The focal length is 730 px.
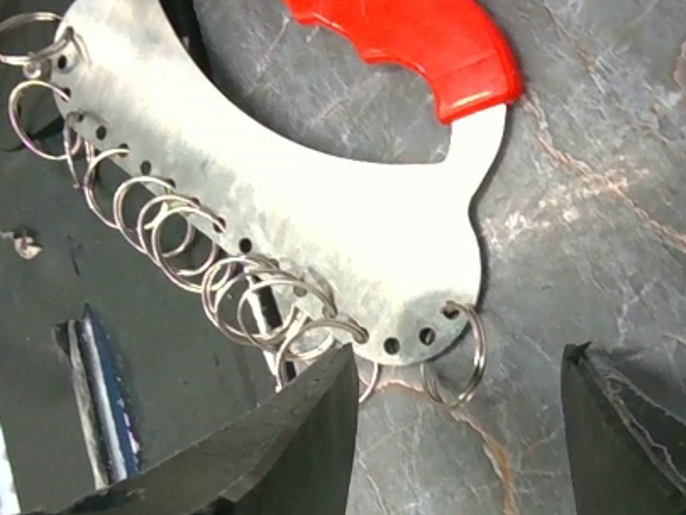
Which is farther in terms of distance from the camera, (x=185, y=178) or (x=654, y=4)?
(x=185, y=178)

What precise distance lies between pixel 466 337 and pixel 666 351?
0.146 feet

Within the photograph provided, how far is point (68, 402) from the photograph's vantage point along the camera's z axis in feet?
0.775

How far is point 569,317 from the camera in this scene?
0.148 m

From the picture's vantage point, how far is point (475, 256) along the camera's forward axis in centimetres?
15.9

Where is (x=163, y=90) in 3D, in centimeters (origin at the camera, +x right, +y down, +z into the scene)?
(-4.7, -4.5, 20.9)

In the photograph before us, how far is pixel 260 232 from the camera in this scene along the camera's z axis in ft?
0.631

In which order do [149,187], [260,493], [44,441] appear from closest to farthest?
[260,493]
[149,187]
[44,441]

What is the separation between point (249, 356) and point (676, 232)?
4.47 inches

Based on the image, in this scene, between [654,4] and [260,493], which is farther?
[654,4]

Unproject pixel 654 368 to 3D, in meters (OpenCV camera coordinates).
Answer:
(0.062, 0.022, 0.137)

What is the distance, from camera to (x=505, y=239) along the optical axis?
0.157 m

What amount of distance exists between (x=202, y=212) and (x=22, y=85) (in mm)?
82

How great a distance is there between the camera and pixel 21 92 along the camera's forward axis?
242 millimetres

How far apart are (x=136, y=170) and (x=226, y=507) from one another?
15.5 cm

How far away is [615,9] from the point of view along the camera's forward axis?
0.473ft

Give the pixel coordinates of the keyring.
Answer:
(244, 275)

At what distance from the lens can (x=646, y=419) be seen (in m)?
0.096
